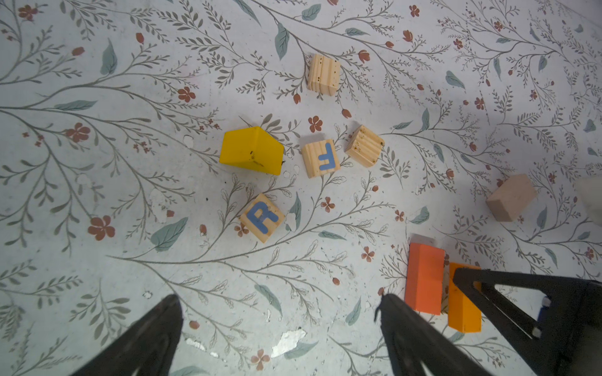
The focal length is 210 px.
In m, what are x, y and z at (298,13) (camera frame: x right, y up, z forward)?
(0.017, 0.182, 0.238)

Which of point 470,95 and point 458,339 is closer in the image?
point 458,339

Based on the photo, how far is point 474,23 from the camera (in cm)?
29.9

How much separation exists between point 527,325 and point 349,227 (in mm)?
162

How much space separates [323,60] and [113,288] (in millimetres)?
267

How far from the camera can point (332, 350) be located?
194 mm

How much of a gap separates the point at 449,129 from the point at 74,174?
389 millimetres

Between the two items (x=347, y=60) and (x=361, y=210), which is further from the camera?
(x=347, y=60)

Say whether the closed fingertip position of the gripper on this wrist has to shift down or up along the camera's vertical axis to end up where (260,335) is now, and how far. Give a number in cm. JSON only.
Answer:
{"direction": "down", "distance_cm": 7.0}

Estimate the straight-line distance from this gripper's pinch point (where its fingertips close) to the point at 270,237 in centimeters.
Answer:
10.3

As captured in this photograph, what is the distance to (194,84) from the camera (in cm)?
20.1

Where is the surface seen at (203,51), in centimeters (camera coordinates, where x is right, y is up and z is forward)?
(-7.8, 12.3, 20.8)

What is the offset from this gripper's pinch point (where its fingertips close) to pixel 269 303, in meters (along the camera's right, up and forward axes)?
(-0.011, -0.047, 0.094)

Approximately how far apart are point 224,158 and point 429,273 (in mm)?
226

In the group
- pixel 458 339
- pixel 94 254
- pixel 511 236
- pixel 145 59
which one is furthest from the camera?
pixel 511 236

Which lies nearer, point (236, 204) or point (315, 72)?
point (236, 204)

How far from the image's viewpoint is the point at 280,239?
199 mm

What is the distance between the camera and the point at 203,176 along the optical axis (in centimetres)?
19.1

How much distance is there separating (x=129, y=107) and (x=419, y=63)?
0.328m

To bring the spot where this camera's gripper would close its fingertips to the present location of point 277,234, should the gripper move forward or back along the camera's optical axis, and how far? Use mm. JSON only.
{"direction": "forward", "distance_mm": 105}

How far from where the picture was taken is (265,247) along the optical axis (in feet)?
0.638

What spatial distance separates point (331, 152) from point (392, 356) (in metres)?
0.154

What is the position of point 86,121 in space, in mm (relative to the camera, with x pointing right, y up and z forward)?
(-165, 51, 177)

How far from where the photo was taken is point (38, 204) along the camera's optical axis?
162mm

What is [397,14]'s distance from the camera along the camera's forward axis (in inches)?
10.62

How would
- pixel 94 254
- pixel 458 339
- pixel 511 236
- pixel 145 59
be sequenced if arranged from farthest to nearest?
pixel 511 236, pixel 458 339, pixel 145 59, pixel 94 254

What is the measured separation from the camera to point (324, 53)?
23.8 cm
